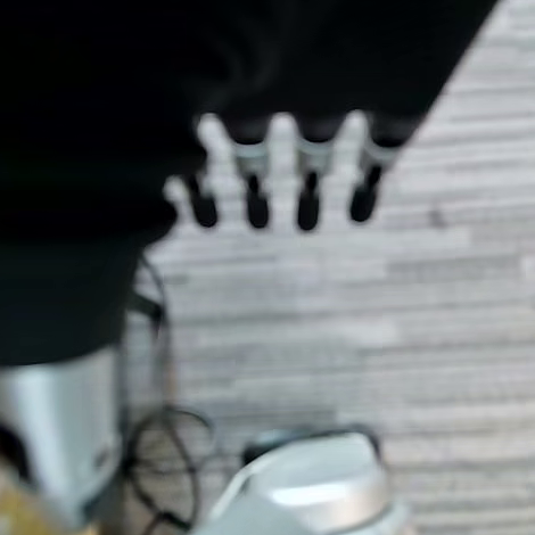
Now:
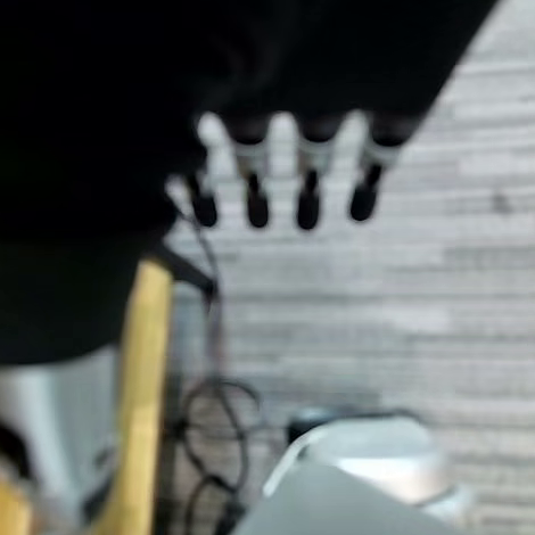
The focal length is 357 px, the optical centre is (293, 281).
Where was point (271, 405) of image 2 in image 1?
[225, 432]
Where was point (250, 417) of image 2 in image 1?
[203, 446]
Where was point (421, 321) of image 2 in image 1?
[371, 335]
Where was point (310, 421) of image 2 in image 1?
[266, 445]
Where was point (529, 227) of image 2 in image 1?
[464, 239]
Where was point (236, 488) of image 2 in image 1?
[189, 524]
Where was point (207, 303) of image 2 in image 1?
[155, 329]
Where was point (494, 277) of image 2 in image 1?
[436, 288]
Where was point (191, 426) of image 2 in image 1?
[139, 462]
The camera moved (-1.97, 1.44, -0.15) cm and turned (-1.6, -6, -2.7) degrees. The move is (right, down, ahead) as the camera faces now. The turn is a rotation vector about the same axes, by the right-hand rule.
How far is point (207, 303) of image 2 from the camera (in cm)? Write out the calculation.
Match in image 1: (155, 329)
Lens distortion: small
With the camera's turn undone = (155, 329) rotated by (1.6, 6, 2.7) degrees = (195, 312)
Disparity in x = 195 - 207 = -12 px
Pixels from centre = 195 - 293 = -98 px
Depth = (focal length · move right - pixels from centre · move ahead) / disparity = (357 · (-1.97) - (-98) · (-0.15)) / (-12) = (-703.29 - 14.7) / (-12) = -717.99 / (-12) = 59.8 cm
